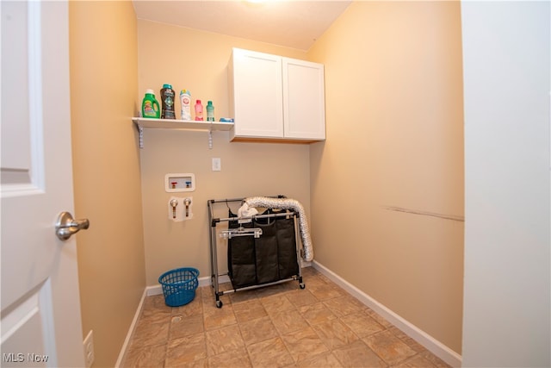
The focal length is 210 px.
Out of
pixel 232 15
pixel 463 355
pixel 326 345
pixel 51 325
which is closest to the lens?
pixel 51 325

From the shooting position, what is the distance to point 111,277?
1.10 m

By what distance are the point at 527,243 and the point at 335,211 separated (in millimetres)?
1398

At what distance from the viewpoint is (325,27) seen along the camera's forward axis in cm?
199

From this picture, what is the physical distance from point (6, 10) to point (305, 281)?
7.56ft

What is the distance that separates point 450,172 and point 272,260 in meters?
1.42

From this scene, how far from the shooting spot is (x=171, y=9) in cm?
173

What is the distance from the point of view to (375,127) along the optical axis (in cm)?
155

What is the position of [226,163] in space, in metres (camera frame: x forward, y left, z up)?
(2.12, 0.49, 0.21)

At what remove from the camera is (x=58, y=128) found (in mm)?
538

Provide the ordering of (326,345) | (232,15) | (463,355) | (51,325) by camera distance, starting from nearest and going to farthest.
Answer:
(51,325), (463,355), (326,345), (232,15)

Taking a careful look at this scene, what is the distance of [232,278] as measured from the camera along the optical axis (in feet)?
5.83

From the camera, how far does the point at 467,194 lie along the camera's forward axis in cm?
78

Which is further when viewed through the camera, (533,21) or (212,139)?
(212,139)

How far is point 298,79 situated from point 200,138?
42.7 inches

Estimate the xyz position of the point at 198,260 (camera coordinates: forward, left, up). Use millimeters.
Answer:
(2057, 752, -747)

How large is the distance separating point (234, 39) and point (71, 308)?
2.36 m

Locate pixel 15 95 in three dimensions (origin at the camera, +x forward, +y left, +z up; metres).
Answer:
(0.43, 0.53, 0.18)

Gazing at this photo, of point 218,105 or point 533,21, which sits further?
point 218,105

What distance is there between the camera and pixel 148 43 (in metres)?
1.86

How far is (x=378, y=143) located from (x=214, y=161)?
1.45 m

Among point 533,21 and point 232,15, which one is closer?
point 533,21

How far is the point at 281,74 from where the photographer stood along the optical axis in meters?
1.93
